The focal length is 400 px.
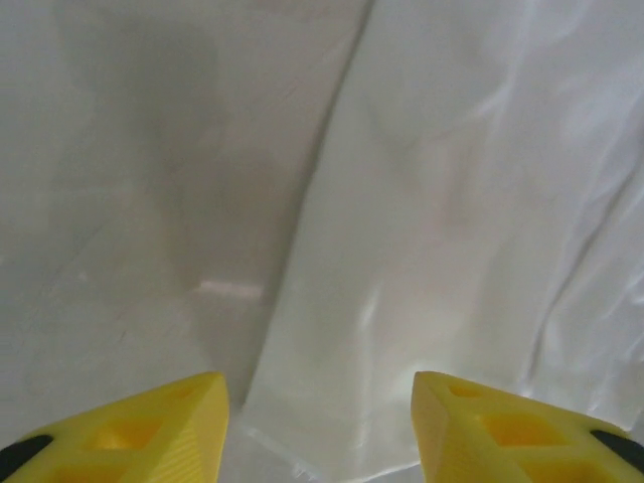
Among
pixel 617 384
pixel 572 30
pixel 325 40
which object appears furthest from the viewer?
pixel 617 384

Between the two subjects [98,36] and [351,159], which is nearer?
[98,36]

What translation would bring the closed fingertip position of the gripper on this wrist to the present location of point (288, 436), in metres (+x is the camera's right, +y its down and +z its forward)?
(-0.011, 0.038, 0.057)

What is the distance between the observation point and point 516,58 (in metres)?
0.123

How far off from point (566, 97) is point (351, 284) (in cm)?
9.9

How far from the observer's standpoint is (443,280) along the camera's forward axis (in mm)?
148

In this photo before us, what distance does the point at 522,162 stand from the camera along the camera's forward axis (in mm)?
141

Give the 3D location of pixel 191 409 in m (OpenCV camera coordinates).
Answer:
(-0.023, 0.030, 0.071)

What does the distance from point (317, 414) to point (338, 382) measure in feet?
0.050

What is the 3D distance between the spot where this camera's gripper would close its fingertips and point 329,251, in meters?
0.047

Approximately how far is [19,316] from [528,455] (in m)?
0.116

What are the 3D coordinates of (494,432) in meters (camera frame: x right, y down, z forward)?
(0.032, 0.034, 0.071)

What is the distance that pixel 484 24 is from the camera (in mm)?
115

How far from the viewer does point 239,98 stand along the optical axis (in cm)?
10.0

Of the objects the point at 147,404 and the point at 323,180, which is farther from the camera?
the point at 323,180

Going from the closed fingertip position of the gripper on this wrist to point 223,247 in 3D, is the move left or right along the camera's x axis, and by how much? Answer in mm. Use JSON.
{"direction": "left", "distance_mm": 27}

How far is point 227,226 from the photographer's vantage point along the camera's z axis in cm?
11.1

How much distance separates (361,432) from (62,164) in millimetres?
144

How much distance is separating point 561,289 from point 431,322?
0.230 ft

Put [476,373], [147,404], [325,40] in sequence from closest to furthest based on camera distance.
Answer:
[147,404] < [325,40] < [476,373]

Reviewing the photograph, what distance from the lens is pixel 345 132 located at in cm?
11.3

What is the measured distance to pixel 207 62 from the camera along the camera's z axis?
0.094 meters

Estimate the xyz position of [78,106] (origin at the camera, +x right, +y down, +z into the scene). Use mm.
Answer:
(-54, -31, 89)

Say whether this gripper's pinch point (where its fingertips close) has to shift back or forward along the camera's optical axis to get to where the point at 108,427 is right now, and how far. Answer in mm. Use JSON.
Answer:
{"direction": "back", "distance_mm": 24}

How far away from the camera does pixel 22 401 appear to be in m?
0.109

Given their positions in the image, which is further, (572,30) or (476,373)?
(476,373)

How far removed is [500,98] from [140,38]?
0.107 metres
